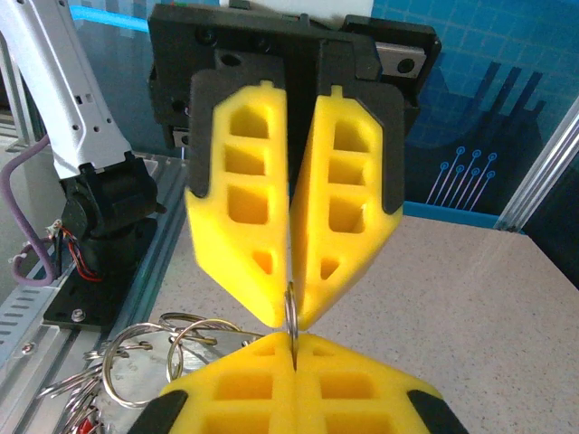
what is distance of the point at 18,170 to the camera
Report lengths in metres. 0.578m
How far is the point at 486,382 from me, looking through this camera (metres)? 0.428m
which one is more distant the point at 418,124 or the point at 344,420 the point at 418,124
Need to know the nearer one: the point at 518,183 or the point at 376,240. the point at 376,240
